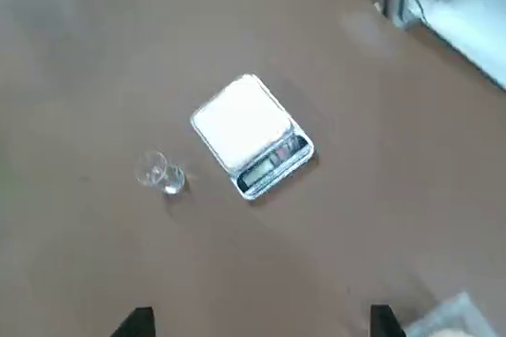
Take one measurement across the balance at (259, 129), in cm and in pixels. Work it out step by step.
Real span ≈ 14.4 cm
Opposite edges: (217, 160), (285, 110)
Span in pixels = √((285 - 217)² + (160 - 110)²) = 84 px
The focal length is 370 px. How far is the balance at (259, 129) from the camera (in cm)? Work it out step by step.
Distance = focal length × real span / span in pixels = 370 × 14.4 / 84 = 63.4 cm
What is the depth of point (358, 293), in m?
0.554
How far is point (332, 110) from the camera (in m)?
0.653
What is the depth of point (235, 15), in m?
0.763
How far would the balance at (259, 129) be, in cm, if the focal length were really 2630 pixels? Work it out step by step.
Distance = focal length × real span / span in pixels = 2630 × 14.4 / 84 = 450.9 cm
